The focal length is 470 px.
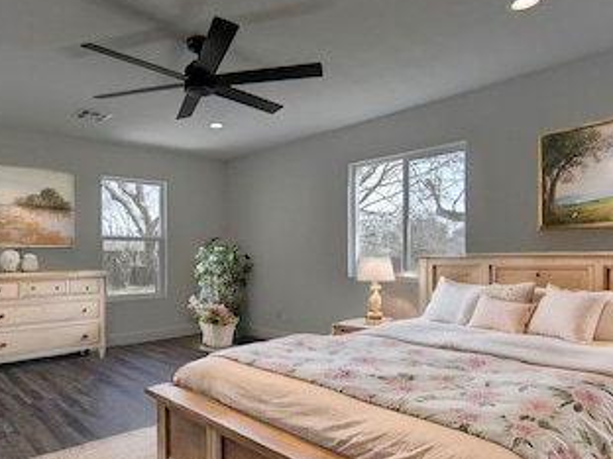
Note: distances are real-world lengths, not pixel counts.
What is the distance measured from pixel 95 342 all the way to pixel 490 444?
14.3 feet

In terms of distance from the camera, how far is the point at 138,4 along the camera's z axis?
2.52m

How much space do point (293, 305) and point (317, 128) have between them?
6.81 ft

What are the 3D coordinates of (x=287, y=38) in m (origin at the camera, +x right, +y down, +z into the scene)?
(-0.17, -1.20, 3.12)

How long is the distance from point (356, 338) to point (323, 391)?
1.07 m

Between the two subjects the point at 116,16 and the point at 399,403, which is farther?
the point at 116,16

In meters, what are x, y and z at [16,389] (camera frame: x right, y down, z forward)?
(-2.47, 1.36, 3.51)

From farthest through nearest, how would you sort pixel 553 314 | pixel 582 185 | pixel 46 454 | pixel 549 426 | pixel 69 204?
pixel 69 204 → pixel 582 185 → pixel 553 314 → pixel 46 454 → pixel 549 426

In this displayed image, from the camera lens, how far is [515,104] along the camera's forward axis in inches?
167

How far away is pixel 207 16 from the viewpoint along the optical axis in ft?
8.92

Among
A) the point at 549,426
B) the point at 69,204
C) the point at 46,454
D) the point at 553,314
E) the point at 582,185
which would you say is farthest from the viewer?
the point at 69,204

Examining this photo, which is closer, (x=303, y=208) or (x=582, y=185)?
(x=582, y=185)

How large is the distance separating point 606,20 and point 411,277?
2366 millimetres

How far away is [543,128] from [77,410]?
4099 millimetres

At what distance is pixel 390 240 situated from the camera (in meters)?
5.10

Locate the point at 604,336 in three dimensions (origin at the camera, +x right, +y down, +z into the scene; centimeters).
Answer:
(169, 66, 322)

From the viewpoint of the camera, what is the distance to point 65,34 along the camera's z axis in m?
2.76

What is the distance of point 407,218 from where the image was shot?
4.96m

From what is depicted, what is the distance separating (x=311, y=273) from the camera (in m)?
5.65

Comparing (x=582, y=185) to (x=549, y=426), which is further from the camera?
(x=582, y=185)

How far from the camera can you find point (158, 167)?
5920 mm

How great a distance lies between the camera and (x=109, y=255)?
17.9ft

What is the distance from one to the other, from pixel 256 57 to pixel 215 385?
7.38ft
